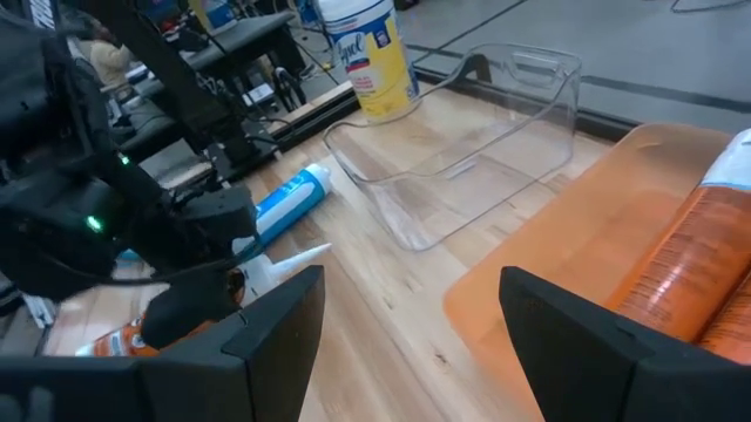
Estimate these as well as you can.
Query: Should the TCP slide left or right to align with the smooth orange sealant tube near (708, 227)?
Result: right
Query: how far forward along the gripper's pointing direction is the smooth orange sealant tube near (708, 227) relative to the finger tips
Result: about 0.054 meters
